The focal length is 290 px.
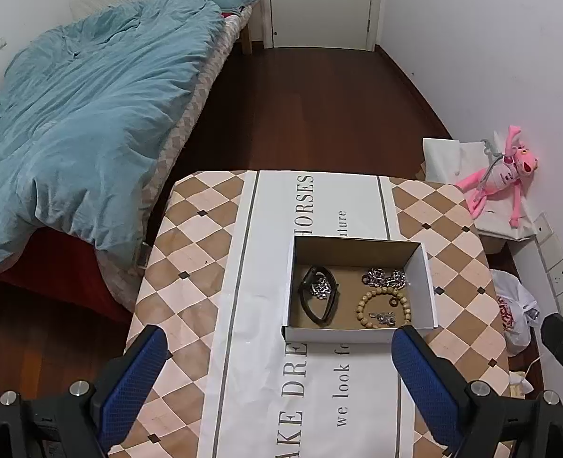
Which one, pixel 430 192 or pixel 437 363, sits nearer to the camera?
pixel 437 363

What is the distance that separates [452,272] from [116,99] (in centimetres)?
69.4

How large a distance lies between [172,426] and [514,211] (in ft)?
3.480

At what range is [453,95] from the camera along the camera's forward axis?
1.113 metres

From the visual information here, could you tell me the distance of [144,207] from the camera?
0.526 m

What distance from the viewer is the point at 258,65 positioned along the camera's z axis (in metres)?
1.857

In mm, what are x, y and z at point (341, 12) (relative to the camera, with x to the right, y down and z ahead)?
(475, -1720, 1779)

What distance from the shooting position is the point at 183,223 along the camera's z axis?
1.528ft

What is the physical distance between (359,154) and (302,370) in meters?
1.094

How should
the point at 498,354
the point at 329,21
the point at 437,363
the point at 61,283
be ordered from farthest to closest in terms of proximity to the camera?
the point at 329,21, the point at 61,283, the point at 498,354, the point at 437,363

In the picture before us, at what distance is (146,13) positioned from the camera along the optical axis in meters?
1.212

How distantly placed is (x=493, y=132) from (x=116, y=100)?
1.231 meters

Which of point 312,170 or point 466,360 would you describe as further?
point 312,170

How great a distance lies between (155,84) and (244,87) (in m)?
1.214

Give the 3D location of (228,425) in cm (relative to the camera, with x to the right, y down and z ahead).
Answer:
(-6.3, 23.6, 28.6)

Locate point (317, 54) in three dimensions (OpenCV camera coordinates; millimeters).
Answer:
(285, -1378, 1980)

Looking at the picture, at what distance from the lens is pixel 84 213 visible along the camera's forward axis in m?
0.379

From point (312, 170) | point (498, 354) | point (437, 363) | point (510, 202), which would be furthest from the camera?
point (312, 170)

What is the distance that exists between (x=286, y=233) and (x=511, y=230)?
80.5cm

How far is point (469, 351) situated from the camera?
32.3 cm

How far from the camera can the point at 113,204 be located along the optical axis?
15.82 inches

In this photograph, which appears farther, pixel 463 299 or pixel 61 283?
pixel 61 283

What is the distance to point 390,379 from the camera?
0.314 meters
